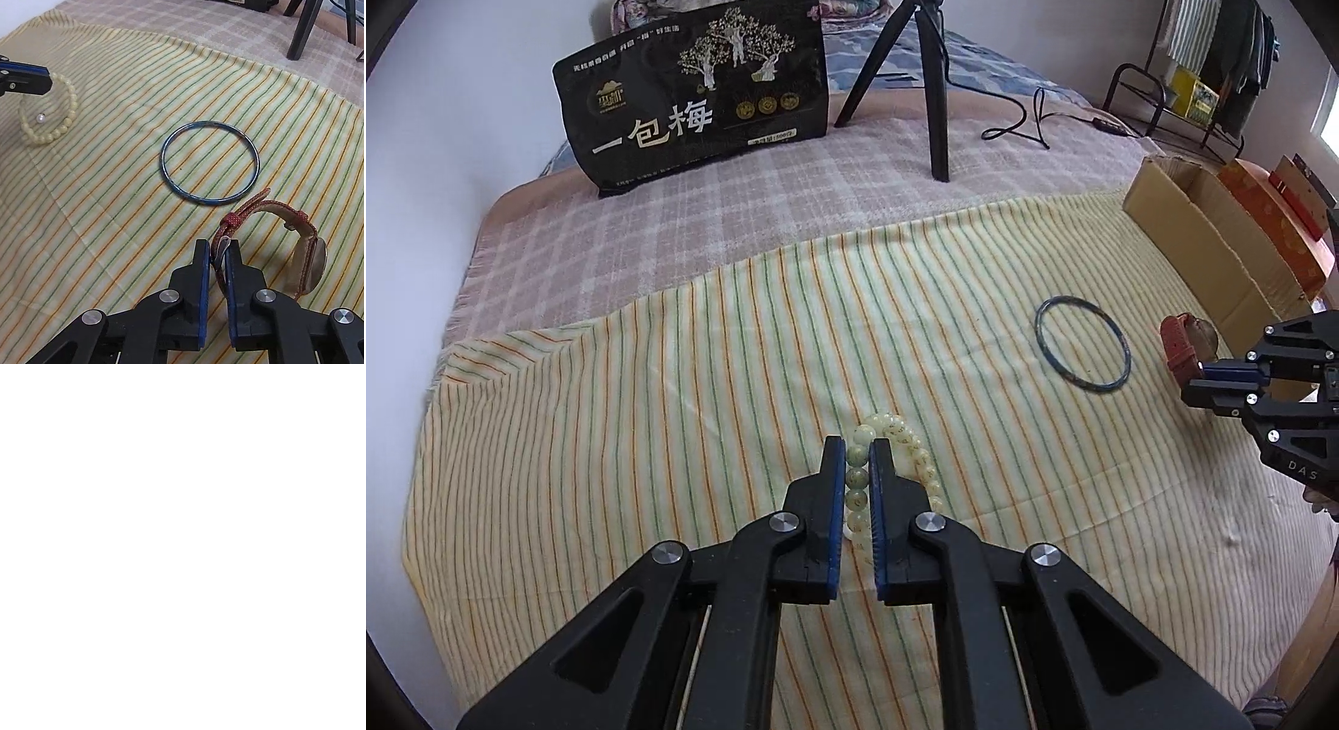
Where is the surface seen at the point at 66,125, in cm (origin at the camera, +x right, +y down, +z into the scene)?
(-10.3, -4.9, 20.2)

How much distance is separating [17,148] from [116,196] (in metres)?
0.124

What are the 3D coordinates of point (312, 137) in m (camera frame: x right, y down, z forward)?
(0.100, -0.035, 0.174)

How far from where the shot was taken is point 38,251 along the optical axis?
0.151 m

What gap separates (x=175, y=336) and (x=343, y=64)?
310 millimetres

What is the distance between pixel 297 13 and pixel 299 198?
0.334 metres

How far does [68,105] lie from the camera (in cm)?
21.5

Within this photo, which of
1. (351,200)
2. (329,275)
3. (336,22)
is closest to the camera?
(329,275)

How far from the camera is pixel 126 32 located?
27.3 cm

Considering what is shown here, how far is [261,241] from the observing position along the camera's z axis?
0.464ft

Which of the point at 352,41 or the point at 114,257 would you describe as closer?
the point at 114,257

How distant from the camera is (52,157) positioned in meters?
0.187

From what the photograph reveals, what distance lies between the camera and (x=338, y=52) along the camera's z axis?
240 mm

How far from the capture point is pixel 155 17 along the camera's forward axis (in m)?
0.296

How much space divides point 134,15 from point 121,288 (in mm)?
349

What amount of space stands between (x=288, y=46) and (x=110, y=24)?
0.242m

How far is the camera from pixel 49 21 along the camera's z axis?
33.1cm

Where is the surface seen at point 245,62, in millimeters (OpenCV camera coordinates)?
(60, -117, 221)

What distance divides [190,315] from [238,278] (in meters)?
0.025

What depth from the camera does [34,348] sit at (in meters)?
0.118

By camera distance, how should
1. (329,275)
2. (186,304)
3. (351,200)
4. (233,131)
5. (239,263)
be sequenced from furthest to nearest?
(233,131)
(351,200)
(329,275)
(239,263)
(186,304)

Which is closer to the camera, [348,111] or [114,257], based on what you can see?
[114,257]

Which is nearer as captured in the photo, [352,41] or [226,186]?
[226,186]
